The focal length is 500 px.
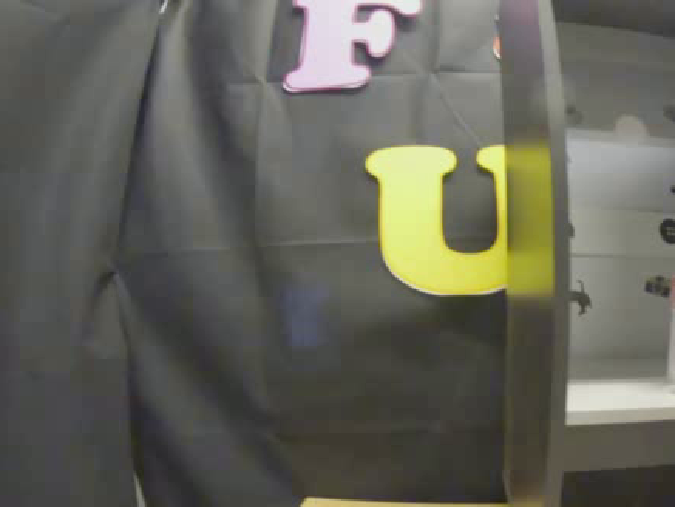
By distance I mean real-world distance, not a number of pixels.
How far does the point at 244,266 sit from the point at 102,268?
336 millimetres

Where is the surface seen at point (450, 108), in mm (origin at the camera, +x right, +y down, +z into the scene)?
(226, -361, 1007)

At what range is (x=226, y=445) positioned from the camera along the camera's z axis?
100.6cm

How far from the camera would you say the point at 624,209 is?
2.227 ft

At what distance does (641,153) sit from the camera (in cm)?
68.0

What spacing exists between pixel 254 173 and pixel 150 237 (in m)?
0.285

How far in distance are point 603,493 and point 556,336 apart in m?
0.389

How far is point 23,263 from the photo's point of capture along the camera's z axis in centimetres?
83.4

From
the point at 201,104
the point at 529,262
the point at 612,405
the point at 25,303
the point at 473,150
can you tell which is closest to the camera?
the point at 612,405

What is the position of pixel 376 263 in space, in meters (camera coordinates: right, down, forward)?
(0.075, 0.022, 0.968)

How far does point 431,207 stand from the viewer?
0.960 meters

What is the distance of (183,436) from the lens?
39.85 inches

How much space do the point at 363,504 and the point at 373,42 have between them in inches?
46.63

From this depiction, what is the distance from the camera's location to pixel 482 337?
2.940ft

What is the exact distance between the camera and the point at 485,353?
0.891 meters

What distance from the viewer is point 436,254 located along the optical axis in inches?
37.02

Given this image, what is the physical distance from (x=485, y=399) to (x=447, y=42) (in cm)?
91.2

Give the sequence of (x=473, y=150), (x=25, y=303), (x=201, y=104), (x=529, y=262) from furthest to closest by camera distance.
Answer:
(x=201, y=104), (x=473, y=150), (x=25, y=303), (x=529, y=262)

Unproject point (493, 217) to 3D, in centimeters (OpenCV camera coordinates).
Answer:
(30.0, -8.7, 93.1)

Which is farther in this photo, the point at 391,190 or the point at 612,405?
the point at 391,190

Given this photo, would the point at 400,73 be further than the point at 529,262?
Yes

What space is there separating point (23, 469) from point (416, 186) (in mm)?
992
